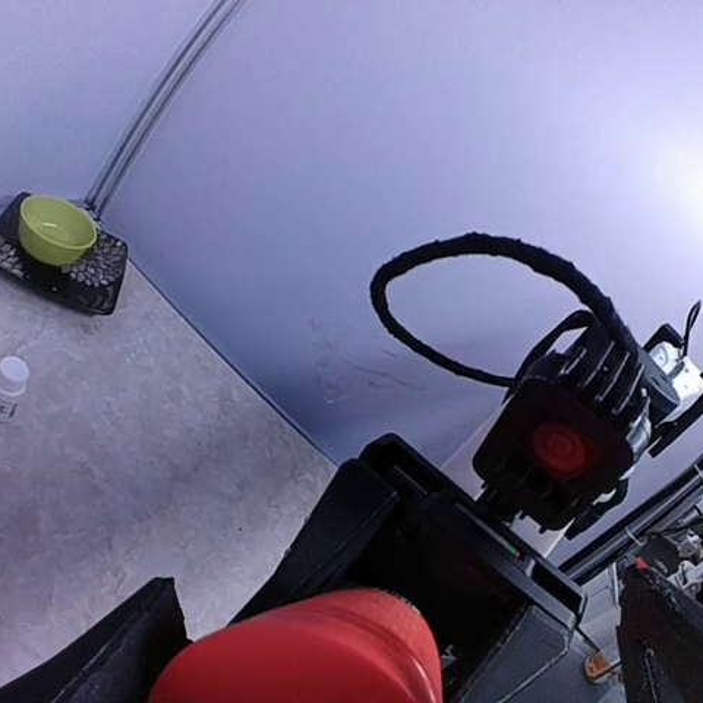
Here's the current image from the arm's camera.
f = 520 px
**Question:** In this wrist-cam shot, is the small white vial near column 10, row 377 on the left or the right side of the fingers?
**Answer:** left

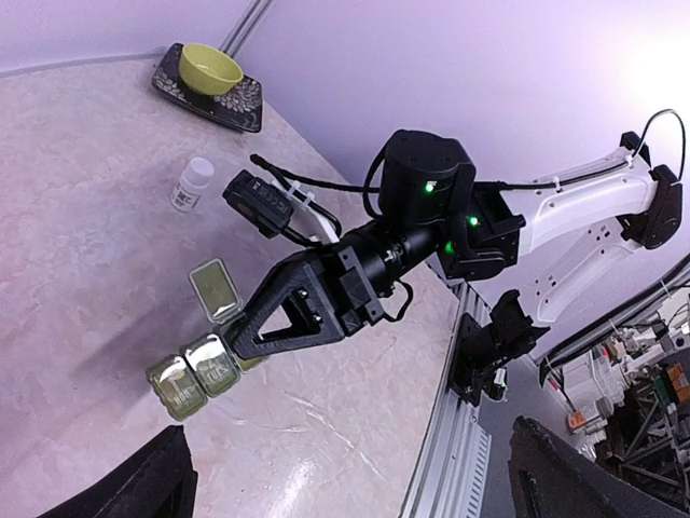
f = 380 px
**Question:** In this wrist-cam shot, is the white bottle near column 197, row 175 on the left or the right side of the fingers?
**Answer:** left

